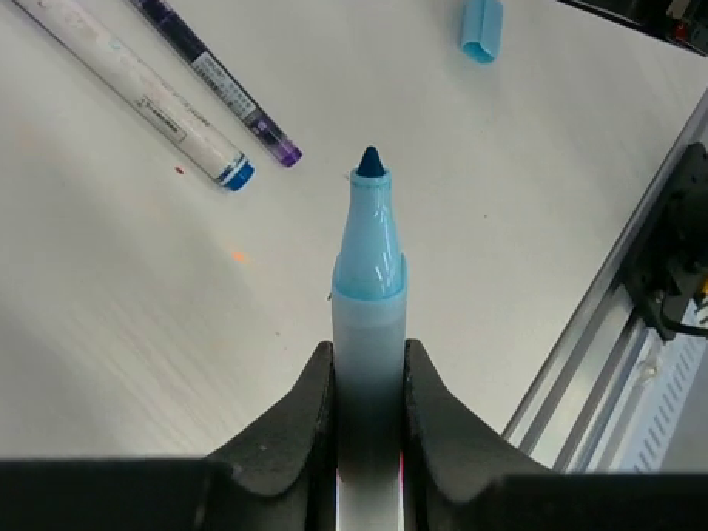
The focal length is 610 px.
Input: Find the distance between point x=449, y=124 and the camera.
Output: 344 mm
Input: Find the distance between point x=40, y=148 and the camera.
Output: 215 mm
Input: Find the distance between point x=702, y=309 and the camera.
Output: 486 mm
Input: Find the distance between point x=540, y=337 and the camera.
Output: 359 mm
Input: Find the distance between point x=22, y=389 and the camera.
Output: 198 mm
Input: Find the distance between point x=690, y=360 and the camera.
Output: 461 mm
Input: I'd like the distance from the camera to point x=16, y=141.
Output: 211 mm
